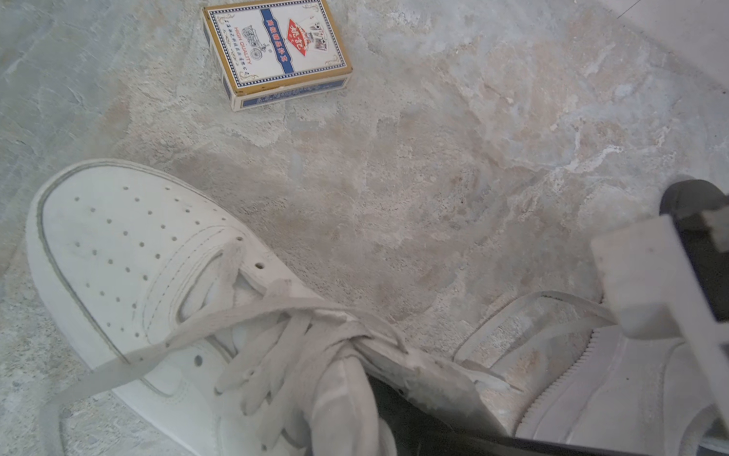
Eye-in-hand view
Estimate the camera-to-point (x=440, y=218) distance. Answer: 25.7 cm.
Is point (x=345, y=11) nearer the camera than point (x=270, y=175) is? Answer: No.
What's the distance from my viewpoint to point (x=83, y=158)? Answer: 17.3 cm.
